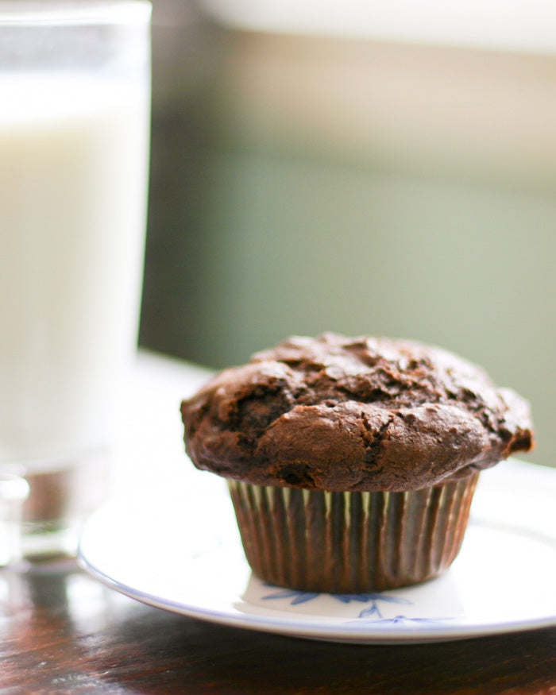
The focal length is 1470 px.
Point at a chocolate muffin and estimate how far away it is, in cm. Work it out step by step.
Pixel: (353, 457)
Opposite edges: (195, 465), (531, 445)
Span in pixels = sqrt((531 - 195)**2 + (465 - 445)**2) = 337 px
True span ~ 8.3 cm
Distance = focal length * true span / span in pixels = 1470 * 8.3 / 337 = 36.2 cm
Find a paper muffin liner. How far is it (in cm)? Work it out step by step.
Pixel: (352, 534)
Opposite edges: (242, 537), (464, 532)
Span in pixels = sqrt((464 - 242)**2 + (537 - 532)**2) = 222 px
True span ~ 5.5 cm
Distance = focal length * true span / span in pixels = 1470 * 5.5 / 222 = 36.4 cm
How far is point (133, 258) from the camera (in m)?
0.445
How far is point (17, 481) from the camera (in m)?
0.403
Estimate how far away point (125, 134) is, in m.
0.426
